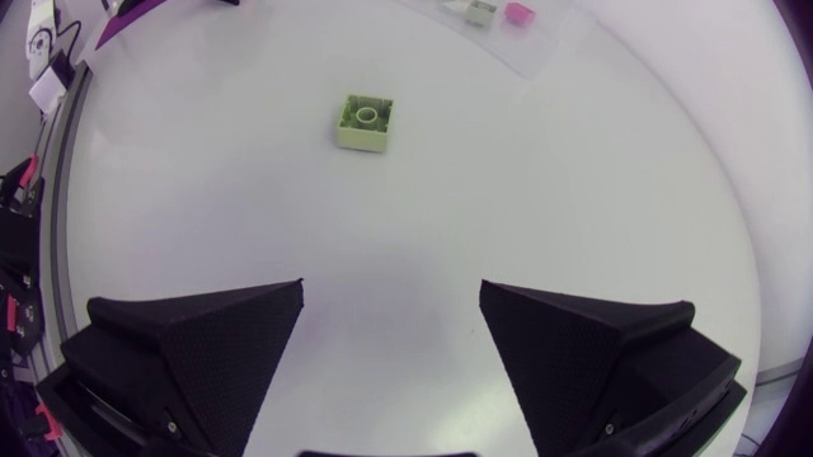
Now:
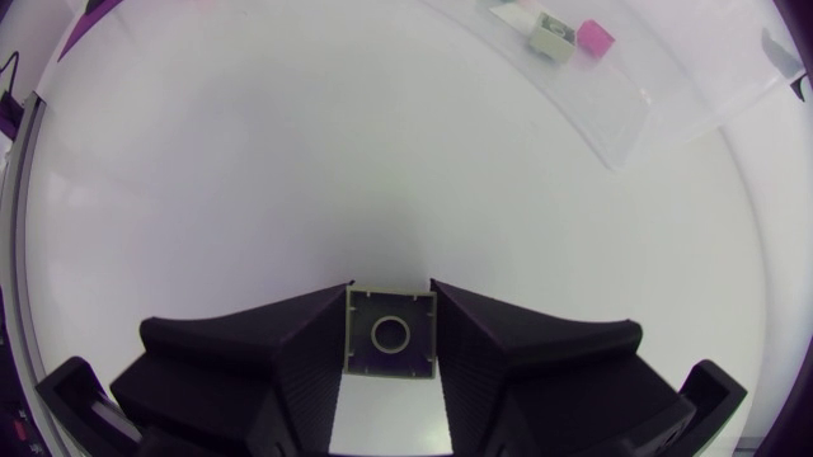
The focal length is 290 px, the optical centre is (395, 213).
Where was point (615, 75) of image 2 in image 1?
[539, 37]
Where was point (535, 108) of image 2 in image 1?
[468, 49]
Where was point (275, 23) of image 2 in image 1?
[305, 13]
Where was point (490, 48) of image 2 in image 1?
[441, 23]
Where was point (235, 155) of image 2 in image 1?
[290, 69]
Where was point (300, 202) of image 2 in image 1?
[330, 84]
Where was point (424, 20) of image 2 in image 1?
[399, 11]
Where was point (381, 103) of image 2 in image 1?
[374, 46]
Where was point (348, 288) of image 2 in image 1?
[359, 96]
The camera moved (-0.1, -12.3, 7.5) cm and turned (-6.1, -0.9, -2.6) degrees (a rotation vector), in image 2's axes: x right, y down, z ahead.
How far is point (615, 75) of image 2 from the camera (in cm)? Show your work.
Same point in image 1: (539, 37)
Lens distortion: too large to triangulate
Depth by eye ≈ 18.7 cm
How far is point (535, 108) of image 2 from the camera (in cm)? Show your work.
Same point in image 1: (468, 49)
Lens distortion: too large to triangulate
Depth by eye ≈ 15.6 cm
